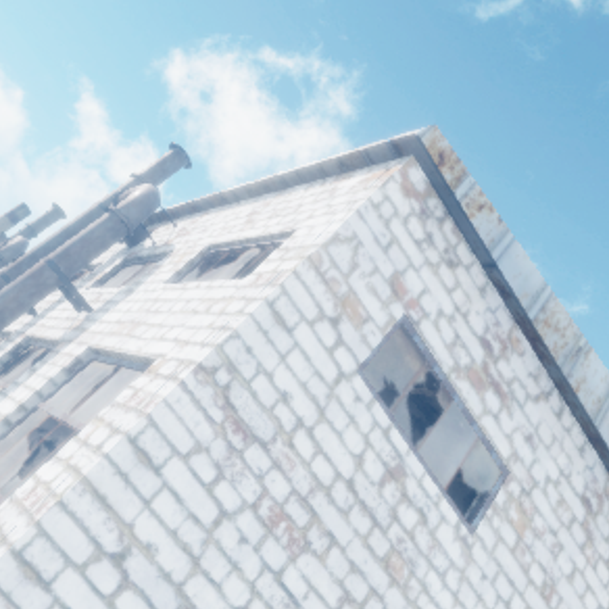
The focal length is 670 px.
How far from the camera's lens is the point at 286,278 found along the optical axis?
7.84 m

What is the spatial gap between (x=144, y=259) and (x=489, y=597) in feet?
29.4

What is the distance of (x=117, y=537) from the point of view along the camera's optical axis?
6867 mm

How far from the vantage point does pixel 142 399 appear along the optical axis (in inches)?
291

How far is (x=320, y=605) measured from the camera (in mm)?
8119

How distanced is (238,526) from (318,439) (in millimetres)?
1254

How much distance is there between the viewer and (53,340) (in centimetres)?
1260

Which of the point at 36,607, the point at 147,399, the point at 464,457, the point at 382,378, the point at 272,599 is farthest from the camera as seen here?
the point at 464,457

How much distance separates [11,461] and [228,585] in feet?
15.8

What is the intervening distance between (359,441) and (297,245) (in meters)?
2.49

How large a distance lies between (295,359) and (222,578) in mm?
2286

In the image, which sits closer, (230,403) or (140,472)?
(140,472)

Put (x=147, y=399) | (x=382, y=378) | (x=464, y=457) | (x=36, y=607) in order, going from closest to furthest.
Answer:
(x=36, y=607) < (x=147, y=399) < (x=382, y=378) < (x=464, y=457)

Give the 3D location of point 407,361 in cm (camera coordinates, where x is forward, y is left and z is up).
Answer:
(1375, -209, -106)

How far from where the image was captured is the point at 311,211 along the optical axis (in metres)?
9.53

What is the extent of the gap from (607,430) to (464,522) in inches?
117

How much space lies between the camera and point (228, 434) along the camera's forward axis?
7473mm

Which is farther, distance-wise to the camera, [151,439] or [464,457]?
[464,457]

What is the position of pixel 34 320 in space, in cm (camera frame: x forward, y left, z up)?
(1551, 605, -25)

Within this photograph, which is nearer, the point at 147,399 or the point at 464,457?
the point at 147,399

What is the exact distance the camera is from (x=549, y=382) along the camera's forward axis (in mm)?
10366

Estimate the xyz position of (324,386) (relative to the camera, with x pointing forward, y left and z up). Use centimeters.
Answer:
(814, -25, -91)

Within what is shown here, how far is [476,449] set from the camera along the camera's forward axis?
13.8m
